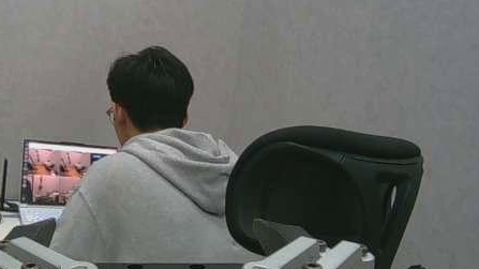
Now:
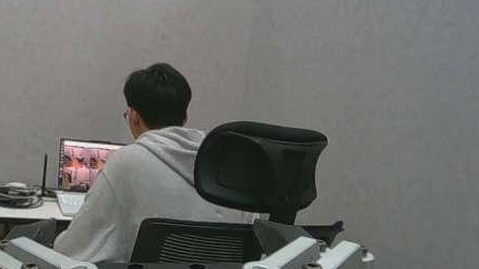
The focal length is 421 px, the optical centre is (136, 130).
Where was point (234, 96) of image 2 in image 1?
[224, 92]
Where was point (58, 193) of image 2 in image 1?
[21, 206]
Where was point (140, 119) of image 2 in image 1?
[128, 118]
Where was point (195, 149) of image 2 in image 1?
[204, 160]
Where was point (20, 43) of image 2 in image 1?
out of view
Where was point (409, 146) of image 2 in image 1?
[458, 153]
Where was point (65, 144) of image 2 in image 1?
[30, 146]
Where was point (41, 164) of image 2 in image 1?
[0, 171]
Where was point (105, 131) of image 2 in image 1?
[78, 130]
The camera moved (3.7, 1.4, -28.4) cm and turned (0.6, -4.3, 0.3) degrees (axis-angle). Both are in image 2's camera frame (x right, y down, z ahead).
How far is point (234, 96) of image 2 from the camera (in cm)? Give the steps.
Match in image 1: (224, 92)
Lens distortion: small
With the camera's turn undone = (224, 92) rotated by (-0.6, 4.3, -0.3) degrees = (257, 95)
Disparity in x = 257 − 234 = 23 px
Pixels from centre = 257 − 136 = 121 px
Depth = (focal length × move right − pixels from centre × move ahead) / disparity = (421 × 3.7 − 121 × (-28.4)) / 23 = (1557.7 − (-3436.4)) / 23 = 4994.1 / 23 = 217.1 cm
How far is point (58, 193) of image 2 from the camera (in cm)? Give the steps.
Match in image 1: (21, 206)
Lens distortion: small
With the camera's turn undone = (21, 206) rotated by (-0.6, 4.3, -0.3) degrees = (55, 210)
Disparity in y = 210 − 193 = 17 px
Pixels from centre = 210 − 130 = 80 px
Depth = (focal length × move down − pixels from centre × move ahead) / disparity = (421 × 1.4 − 80 × (-28.4)) / 17 = (589.4 − (-2272)) / 17 = 2861.4 / 17 = 168.3 cm
